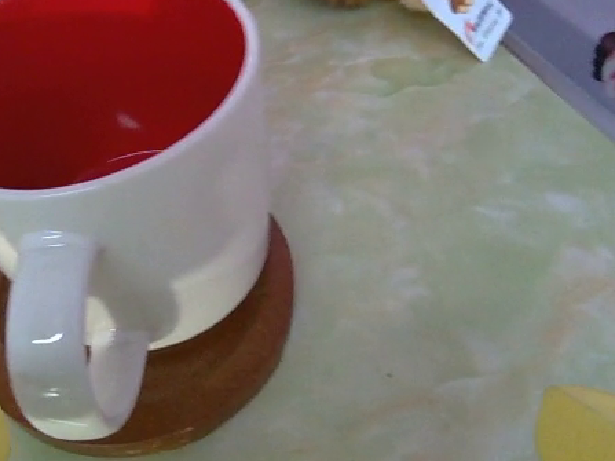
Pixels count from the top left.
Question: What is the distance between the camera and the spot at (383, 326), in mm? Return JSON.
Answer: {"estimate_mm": 183}

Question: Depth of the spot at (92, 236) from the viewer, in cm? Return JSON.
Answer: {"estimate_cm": 10.7}

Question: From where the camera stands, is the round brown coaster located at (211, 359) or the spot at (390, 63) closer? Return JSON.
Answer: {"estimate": "round brown coaster located at (211, 359)"}

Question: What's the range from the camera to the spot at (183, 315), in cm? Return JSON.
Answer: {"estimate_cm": 14.6}

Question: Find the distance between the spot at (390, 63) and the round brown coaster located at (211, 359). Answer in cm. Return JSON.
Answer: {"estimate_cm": 18.2}

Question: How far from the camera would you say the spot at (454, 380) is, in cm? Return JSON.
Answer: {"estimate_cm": 17.3}

